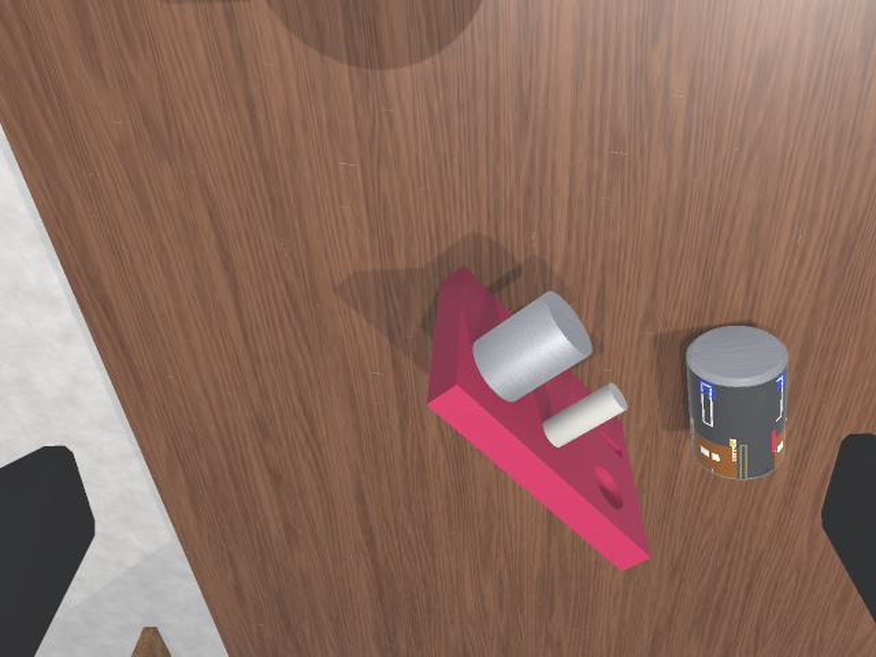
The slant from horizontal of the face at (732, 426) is 18°.
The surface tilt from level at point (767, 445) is 23°.
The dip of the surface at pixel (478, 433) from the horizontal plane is 0°.
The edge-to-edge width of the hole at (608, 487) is 3.6 centimetres.
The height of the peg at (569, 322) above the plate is 6.4 centimetres.
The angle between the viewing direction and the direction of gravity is 36°.
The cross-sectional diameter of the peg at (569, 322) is 5.1 centimetres.
